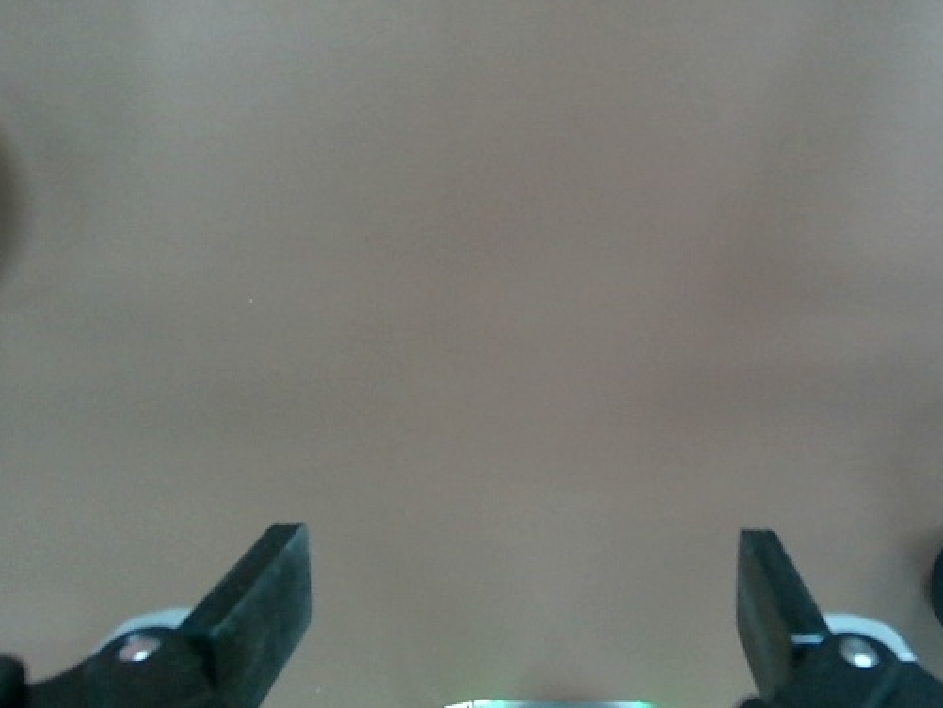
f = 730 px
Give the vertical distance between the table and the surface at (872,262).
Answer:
Its height is 0.0 inches.
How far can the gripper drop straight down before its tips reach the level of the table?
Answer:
The tips are 16.3 inches up.
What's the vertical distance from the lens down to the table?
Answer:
The camera is at 22.0 inches.
